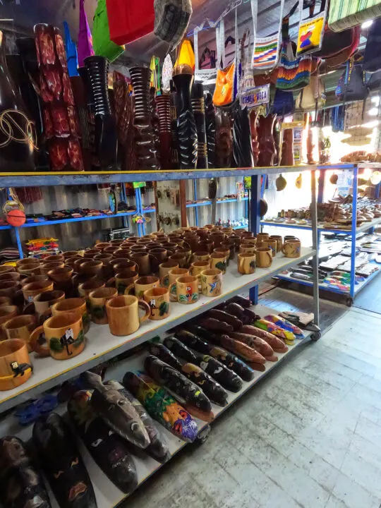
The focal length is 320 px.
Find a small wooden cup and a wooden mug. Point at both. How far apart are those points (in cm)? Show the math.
Small wooden cup: at (157, 303), depth ~ 86.7 cm
Wooden mug: at (60, 336), depth ~ 71.6 cm
Difference across the image ~ 20.8 cm
Depth difference = 86.7 - 71.6 = 15.1 cm
Total distance = sqrt(difference across the image**2 + depth difference**2) = sqrt(20.8**2 + 15.1**2) = 25.7 cm
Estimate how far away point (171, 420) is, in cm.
104.3
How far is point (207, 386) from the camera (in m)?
1.159
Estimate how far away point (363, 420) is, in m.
1.207
